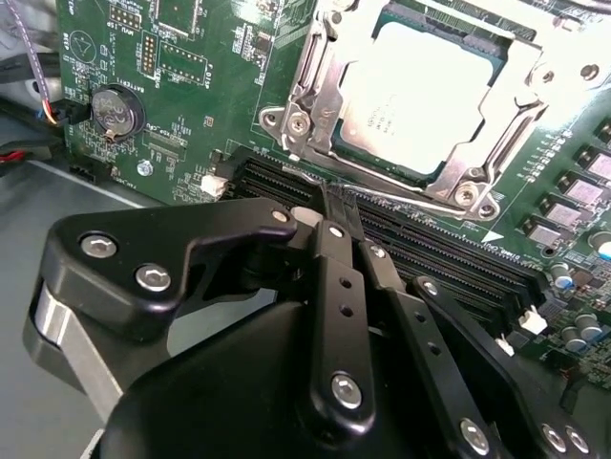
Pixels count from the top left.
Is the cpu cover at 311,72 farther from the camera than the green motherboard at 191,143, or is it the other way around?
The green motherboard
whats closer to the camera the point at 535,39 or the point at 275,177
The point at 535,39
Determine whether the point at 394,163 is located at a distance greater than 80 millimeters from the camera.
Yes
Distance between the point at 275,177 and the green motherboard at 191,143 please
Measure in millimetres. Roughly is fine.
42 millimeters
